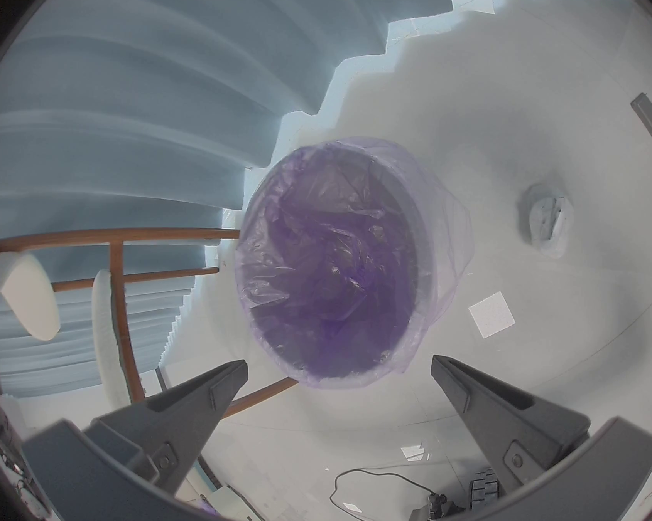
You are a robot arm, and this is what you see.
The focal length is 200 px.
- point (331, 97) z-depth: 0.419 m
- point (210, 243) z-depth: 0.754 m
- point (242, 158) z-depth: 0.459 m
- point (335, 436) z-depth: 0.439 m
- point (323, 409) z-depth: 0.460 m
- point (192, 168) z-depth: 0.438 m
